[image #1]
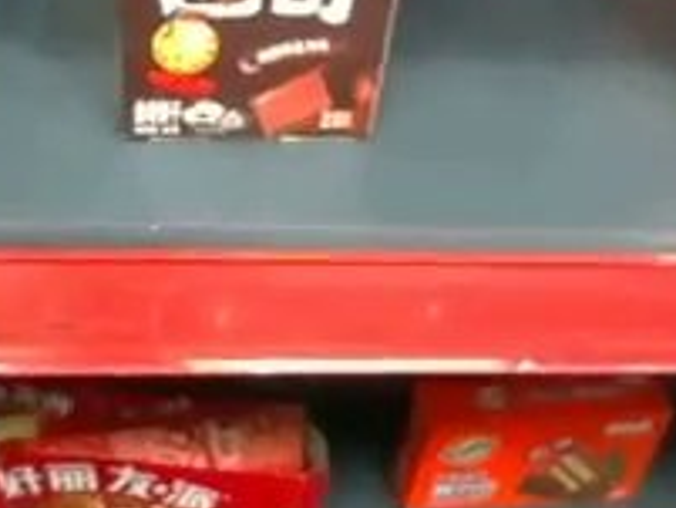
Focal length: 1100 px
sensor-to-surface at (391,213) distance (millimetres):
369
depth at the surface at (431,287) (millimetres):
369
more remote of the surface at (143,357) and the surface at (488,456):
surface at (488,456)
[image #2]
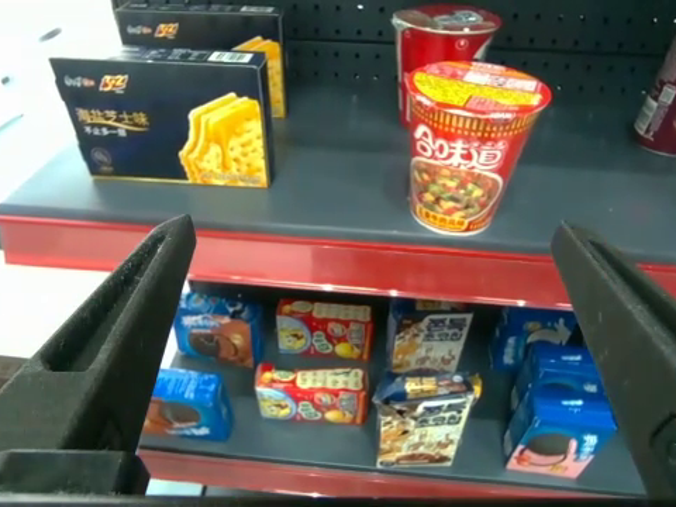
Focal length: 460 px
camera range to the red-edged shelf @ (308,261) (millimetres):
349
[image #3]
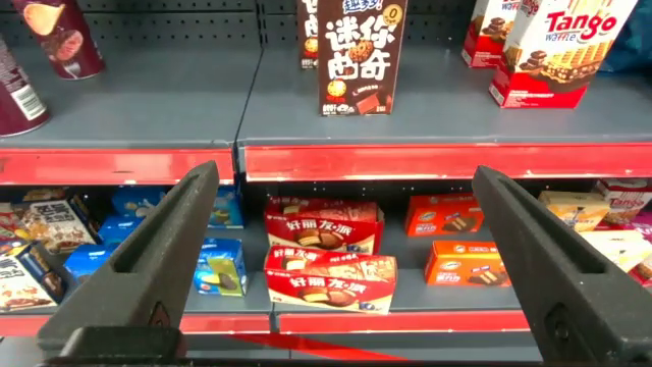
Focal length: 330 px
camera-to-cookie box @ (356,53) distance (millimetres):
368
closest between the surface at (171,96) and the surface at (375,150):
surface at (375,150)
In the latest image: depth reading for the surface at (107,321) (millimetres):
63
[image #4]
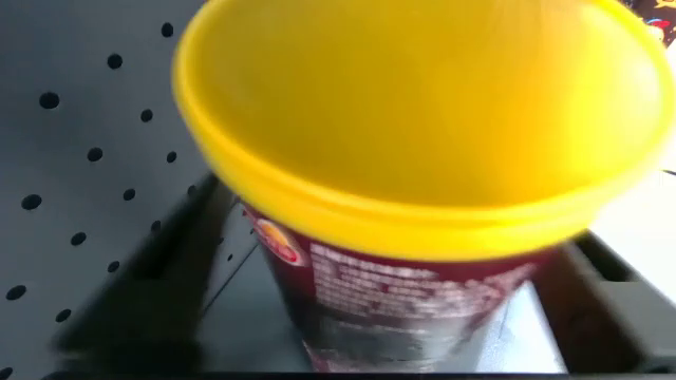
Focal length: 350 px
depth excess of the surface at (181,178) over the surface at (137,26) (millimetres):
44
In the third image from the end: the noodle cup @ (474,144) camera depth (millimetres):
288
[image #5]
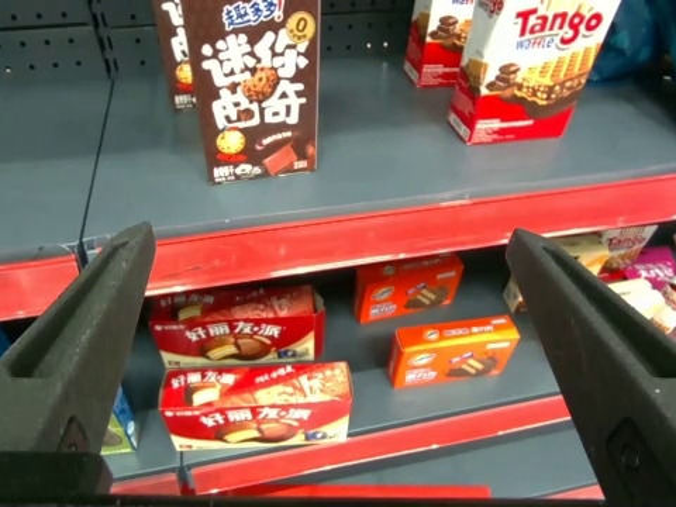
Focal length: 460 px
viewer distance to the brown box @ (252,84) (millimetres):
331
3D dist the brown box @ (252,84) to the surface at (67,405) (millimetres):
299
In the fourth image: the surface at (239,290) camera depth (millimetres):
219
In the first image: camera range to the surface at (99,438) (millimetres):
661
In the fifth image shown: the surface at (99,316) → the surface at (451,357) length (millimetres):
649
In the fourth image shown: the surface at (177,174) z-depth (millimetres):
166
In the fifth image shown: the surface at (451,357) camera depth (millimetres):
684
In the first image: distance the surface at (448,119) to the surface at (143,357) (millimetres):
148
